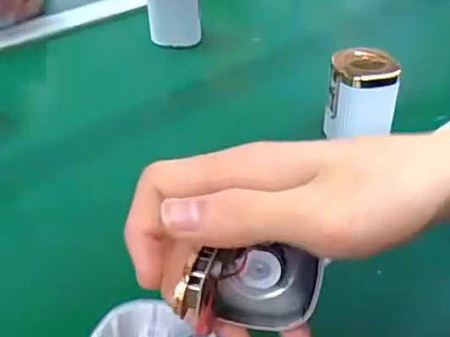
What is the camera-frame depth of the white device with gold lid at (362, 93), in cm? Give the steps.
Edges: (362, 47), (362, 136)
Physical size across the view ~ 7.8 cm
Size in pixels = 136 - 47 = 89 px
Focal length ~ 590 px
Depth = focal length * physical size / size in pixels = 590 * 7.8 / 89 = 51.7 cm
